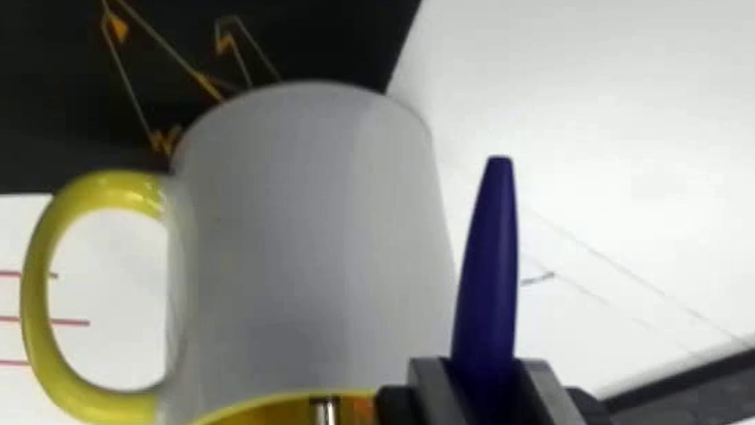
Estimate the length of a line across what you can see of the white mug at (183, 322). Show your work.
True size ≈ 11.3 cm
Edges: (37, 379), (445, 221)
Size in pixels = √((445 - 37)² + (379 - 221)²) = 438 px
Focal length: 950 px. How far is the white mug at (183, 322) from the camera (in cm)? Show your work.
Depth = focal length × true size / size in pixels = 950 × 11.3 / 438 = 24.5 cm
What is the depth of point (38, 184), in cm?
28.9
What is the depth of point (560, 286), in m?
0.35
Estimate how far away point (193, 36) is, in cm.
24.4
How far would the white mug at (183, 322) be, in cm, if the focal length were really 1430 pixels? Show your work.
Depth = focal length × true size / size in pixels = 1430 × 11.3 / 438 = 36.9 cm
